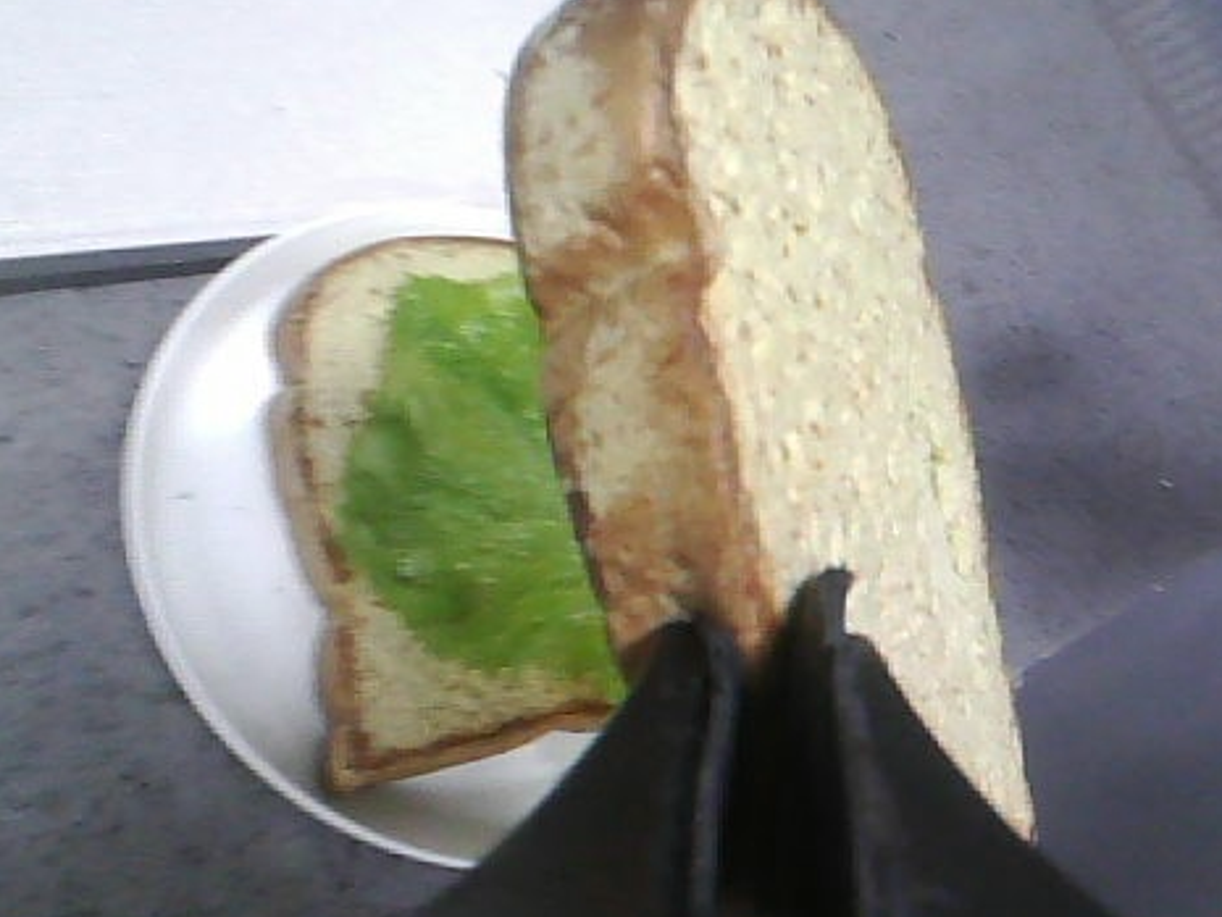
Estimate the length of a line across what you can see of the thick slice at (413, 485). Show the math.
Physical size ~ 13.6 cm
Opposite edges: (358, 252), (477, 756)
Size in pixels = sqrt((477 - 358)**2 + (756 - 252)**2) = 518 px
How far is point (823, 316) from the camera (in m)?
0.14
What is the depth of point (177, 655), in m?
0.28
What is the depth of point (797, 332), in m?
0.14
